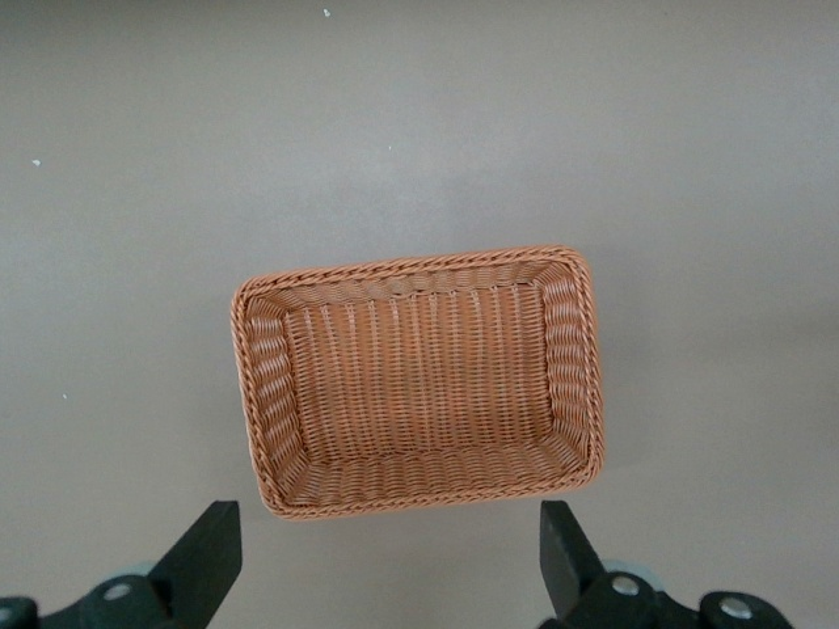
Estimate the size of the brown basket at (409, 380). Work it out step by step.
Actual size ≈ 33.6 cm
Opposite edges: (243, 400), (596, 363)
Size in the image = √((596 - 243)² + (400 - 363)²) = 355 px
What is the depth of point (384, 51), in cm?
51.3
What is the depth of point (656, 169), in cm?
53.3
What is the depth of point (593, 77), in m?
0.521
